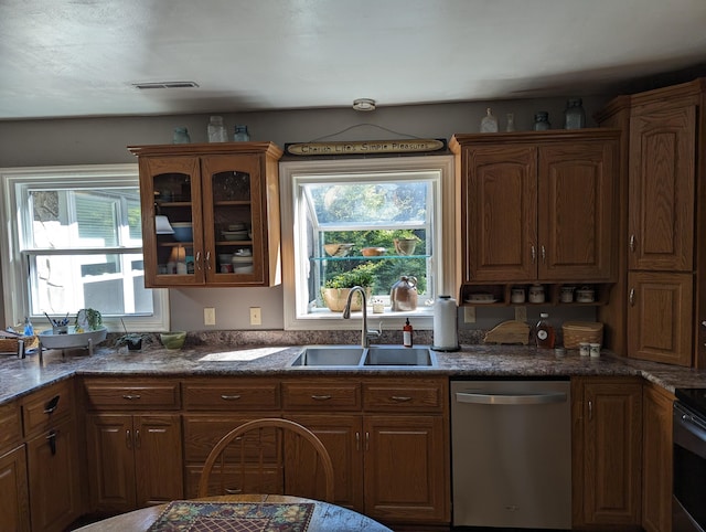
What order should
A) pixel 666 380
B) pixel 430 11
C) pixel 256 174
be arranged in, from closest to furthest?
1. pixel 430 11
2. pixel 666 380
3. pixel 256 174

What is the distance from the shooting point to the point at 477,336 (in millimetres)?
3051

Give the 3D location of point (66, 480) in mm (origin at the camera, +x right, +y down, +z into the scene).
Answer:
(-1483, 1112, 2516)

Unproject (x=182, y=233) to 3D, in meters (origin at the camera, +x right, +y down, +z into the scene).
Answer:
(-1.03, -0.20, 2.92)

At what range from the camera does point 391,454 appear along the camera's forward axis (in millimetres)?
2506

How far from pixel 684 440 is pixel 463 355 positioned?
108 centimetres

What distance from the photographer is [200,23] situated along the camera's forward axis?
1864 mm

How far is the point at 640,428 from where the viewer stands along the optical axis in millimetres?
2393

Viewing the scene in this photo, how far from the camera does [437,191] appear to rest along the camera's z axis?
3.12 meters

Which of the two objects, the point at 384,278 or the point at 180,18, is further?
the point at 384,278

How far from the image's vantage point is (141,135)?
10.4 ft

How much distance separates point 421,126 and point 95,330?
2.43 m

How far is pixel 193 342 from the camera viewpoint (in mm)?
3213

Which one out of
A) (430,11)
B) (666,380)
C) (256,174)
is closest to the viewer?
(430,11)

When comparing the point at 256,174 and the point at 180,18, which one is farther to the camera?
the point at 256,174

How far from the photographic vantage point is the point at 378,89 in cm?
271

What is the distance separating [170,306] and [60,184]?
1113mm

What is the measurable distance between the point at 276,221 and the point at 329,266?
0.51 metres

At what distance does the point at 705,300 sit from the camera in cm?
235

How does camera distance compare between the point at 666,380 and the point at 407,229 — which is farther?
the point at 407,229

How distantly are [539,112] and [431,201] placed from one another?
83 centimetres

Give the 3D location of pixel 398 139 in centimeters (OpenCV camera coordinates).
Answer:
(29, -79, 305)

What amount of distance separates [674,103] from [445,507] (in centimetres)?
231
